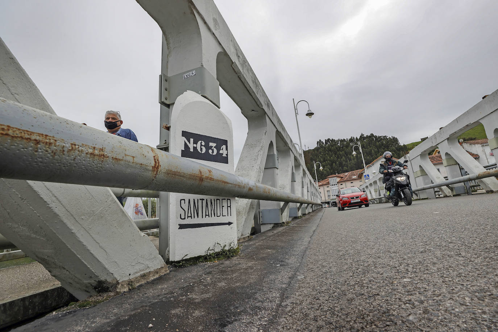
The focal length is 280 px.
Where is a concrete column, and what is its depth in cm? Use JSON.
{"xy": [252, 169], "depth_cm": 344.7}
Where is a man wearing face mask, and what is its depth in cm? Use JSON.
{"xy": [117, 130], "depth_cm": 336.1}
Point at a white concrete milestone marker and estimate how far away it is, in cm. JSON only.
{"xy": [210, 150], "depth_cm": 228.0}
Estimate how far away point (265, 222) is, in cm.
455.0
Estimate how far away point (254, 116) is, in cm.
428.3
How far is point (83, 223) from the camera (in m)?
1.548
